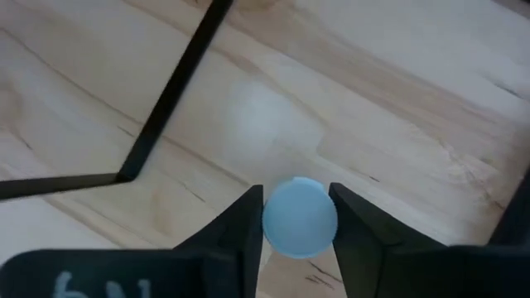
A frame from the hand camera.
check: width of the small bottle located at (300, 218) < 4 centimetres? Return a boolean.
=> True
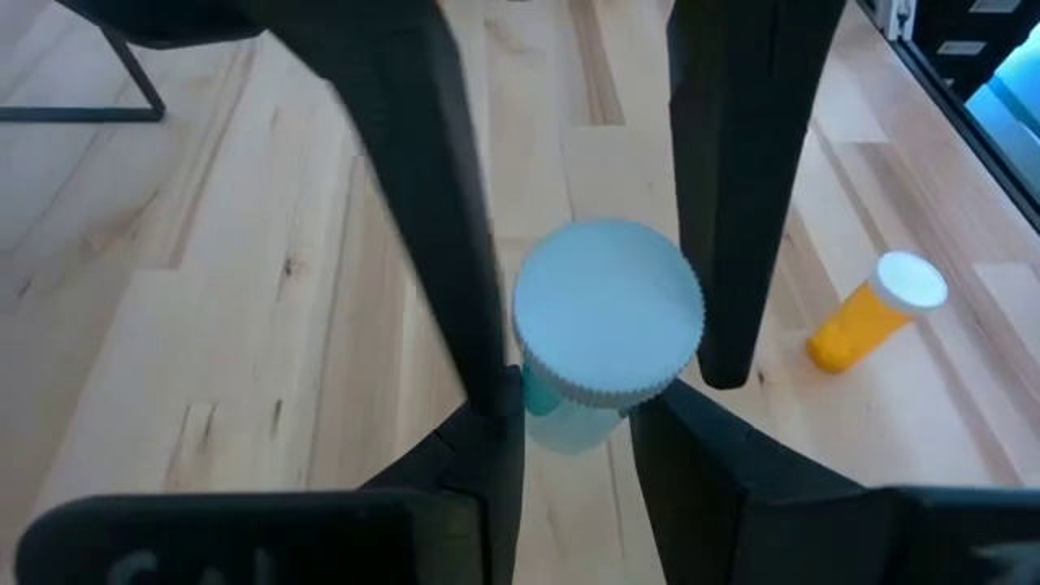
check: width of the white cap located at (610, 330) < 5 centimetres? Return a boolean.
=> True
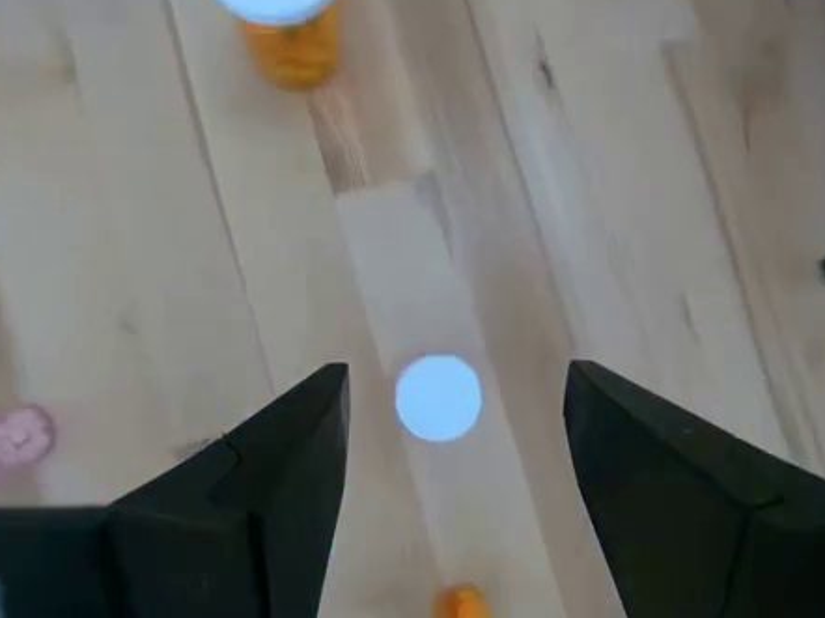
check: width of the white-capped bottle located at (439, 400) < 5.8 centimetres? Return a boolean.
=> True
